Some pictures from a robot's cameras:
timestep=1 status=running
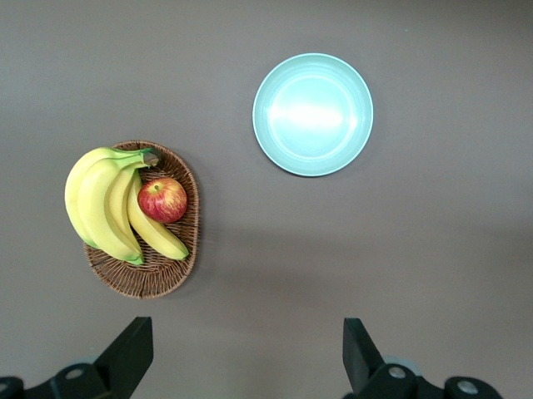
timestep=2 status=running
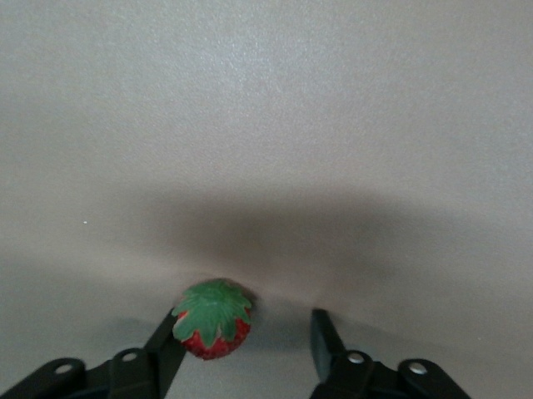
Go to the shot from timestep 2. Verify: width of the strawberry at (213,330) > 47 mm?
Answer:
Nope.
